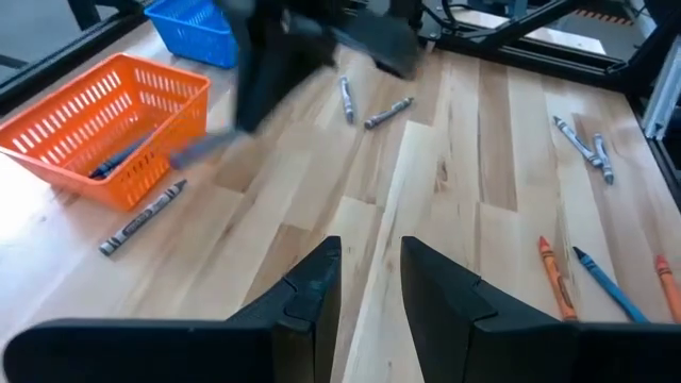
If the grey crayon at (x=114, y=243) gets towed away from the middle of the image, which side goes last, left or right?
Right.
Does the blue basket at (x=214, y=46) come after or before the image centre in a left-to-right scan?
Before.
